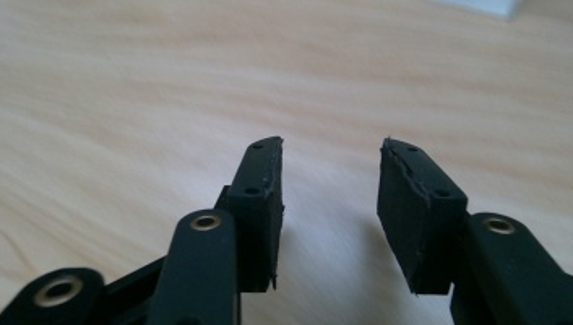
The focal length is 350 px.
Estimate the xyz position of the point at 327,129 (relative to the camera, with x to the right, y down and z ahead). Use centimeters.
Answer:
(1.6, -1.3, 13.9)

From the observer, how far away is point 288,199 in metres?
0.12

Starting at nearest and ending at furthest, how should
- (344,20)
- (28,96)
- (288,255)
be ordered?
(288,255) < (28,96) < (344,20)

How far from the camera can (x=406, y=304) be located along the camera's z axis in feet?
0.32

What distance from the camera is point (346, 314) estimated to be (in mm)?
98

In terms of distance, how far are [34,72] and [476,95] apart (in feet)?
0.66

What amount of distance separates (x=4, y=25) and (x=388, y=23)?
0.674 ft

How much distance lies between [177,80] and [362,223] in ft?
0.34

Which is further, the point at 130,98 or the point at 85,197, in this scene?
the point at 130,98

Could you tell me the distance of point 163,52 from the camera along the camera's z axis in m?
0.17

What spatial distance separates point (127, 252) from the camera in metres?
0.11

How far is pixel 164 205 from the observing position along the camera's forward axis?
0.401 ft

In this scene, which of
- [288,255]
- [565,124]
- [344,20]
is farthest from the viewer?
[344,20]

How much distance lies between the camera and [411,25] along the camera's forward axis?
6.94 inches

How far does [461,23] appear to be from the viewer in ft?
0.57

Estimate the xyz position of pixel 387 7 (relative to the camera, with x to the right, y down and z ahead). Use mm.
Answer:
(55, -84, 187)

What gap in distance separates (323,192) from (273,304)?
40 mm

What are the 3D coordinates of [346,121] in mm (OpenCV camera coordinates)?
(24, -17, 140)

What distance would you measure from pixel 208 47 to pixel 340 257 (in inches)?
4.75

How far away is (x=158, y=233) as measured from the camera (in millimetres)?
117

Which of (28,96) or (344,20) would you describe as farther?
(344,20)

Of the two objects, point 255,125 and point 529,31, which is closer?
point 255,125
